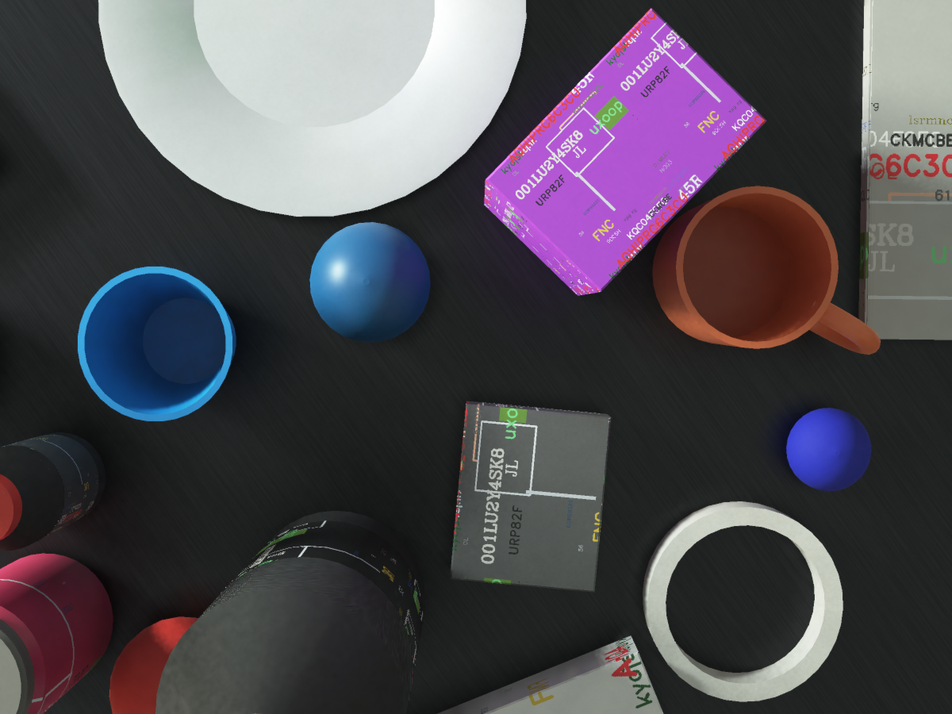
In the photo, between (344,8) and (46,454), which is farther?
(344,8)

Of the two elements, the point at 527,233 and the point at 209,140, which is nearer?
the point at 527,233

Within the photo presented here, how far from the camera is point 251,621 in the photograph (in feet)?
1.89

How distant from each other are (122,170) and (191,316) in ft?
0.26

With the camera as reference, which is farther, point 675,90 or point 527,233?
point 527,233

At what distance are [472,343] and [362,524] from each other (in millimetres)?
105

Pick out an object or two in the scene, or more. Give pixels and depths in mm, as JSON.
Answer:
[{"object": "ball", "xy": [370, 282], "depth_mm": 763}, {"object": "cup", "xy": [155, 343], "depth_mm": 817}]

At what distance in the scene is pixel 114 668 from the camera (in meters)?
0.79

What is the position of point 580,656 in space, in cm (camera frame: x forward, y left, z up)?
(82.3, -5.1, -14.7)

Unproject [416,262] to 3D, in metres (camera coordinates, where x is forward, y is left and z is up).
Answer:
(0.776, 0.028, 0.044)

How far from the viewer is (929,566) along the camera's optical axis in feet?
2.70

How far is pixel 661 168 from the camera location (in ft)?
2.17

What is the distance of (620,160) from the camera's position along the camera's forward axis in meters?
0.66

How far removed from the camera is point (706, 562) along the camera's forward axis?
0.82 metres

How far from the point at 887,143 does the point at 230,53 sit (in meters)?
0.32

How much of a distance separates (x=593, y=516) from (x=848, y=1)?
0.28m

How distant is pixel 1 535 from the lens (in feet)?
2.25

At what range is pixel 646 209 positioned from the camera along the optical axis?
66.3cm
